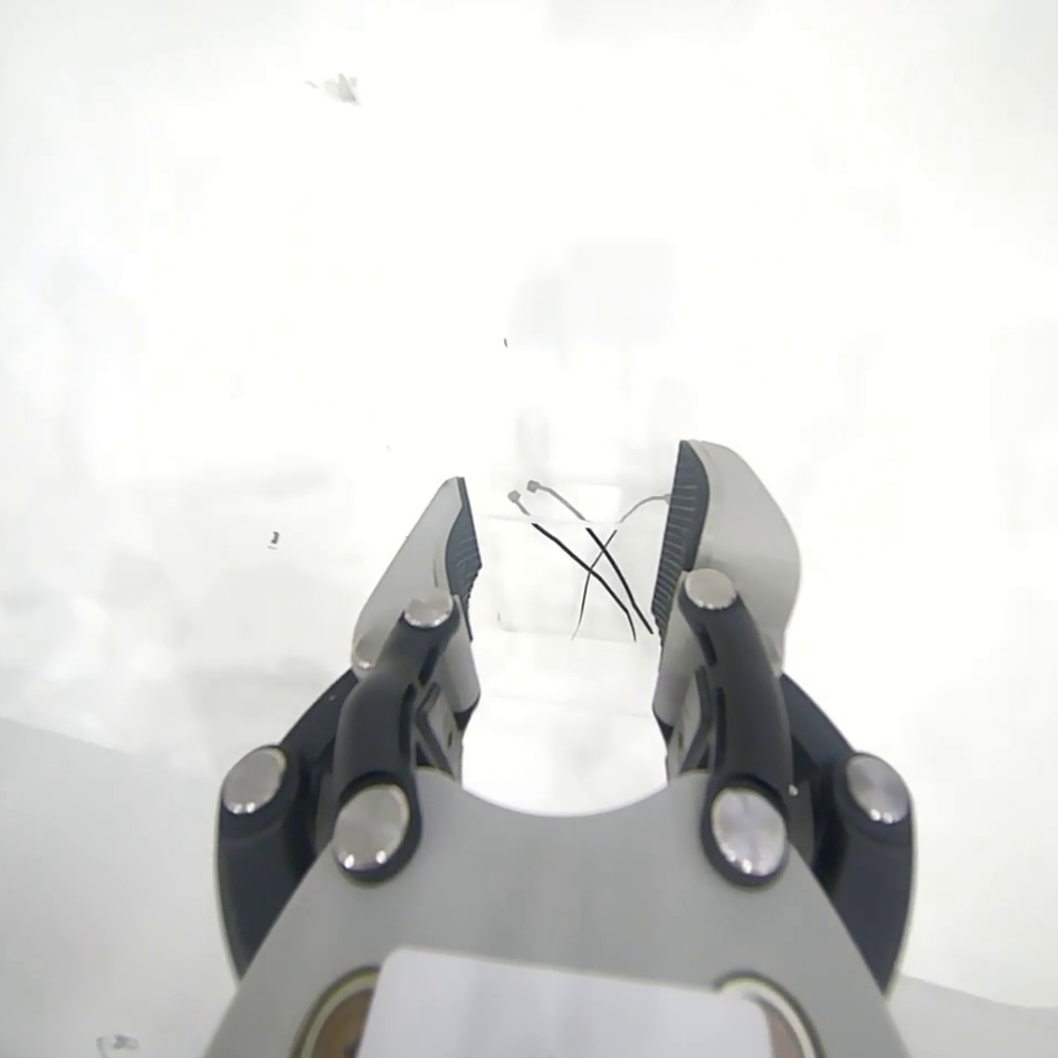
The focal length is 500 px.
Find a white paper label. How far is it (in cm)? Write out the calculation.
Location: (453, 1028)
Edges: (367, 1026), (766, 1026)
Size in pixels = 766 − 367 = 399 px
True size ≈ 3.6 cm
Depth = focal length × true size / size in pixels = 500 × 3.6 / 399 = 4.5 cm
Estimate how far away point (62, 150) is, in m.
0.20
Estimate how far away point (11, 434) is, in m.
0.26
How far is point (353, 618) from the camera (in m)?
0.28
